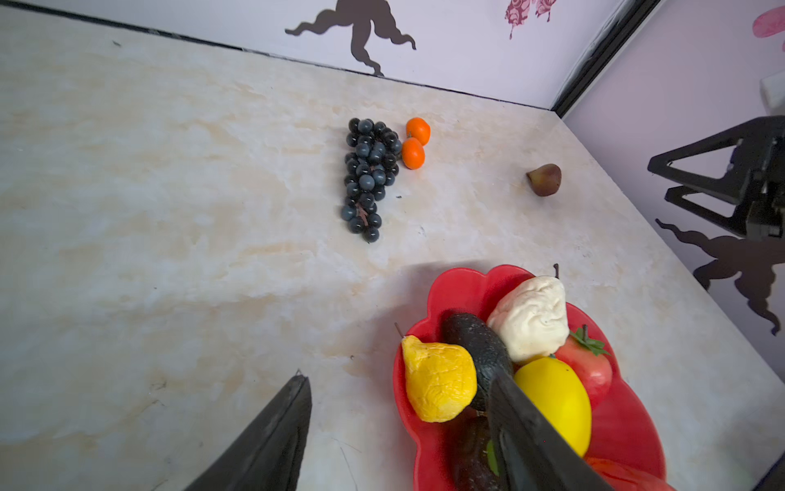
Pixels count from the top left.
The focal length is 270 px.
Vertical direction from the tool axis to the red scalloped fruit bowl located at (x=628, y=424) in wrist view:
Down
the cream pear located at (x=530, y=314) offset left or right of the gripper:
Right: 12.7 centimetres
the crinkled yellow fruit located at (x=438, y=383) horizontal side vs hand:
Right
the red scalloped fruit bowl located at (x=628, y=424) sideways distance from gripper:
Right: 22.6 centimetres
end effector tip to the avocado located at (x=475, y=340) distance:
16.9 centimetres
the cream pear located at (x=530, y=314) depth along approach from the gripper tips:
13.8 centimetres
